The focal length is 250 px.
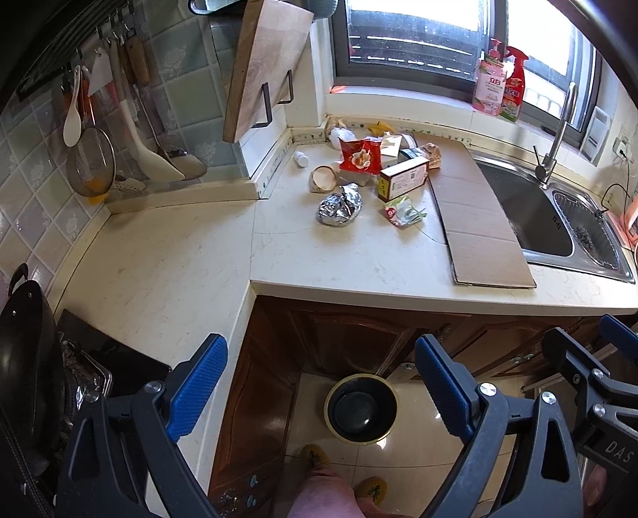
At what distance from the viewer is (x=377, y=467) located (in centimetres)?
70.5

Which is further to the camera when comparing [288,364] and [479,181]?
[288,364]

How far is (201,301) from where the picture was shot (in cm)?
32.7

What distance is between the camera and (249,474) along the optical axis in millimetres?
377

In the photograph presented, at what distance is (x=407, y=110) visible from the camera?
558 millimetres

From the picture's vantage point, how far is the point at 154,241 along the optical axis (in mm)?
416

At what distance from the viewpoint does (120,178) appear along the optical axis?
36.0cm

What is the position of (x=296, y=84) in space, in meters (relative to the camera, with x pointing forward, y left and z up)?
(0.468, 0.051, 0.447)

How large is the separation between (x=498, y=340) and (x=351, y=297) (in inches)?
15.83

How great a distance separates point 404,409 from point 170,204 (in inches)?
41.16

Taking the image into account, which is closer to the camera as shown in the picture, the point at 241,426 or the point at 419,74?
the point at 241,426

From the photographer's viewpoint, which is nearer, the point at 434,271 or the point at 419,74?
the point at 434,271

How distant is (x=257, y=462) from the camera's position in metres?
0.44

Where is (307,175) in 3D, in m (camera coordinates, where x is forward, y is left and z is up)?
(0.484, 0.023, 0.195)

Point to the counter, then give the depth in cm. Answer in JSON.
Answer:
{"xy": [167, 259], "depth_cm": 38.2}

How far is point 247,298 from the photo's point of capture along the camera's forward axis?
333mm

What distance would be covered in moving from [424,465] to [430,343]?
101.6cm
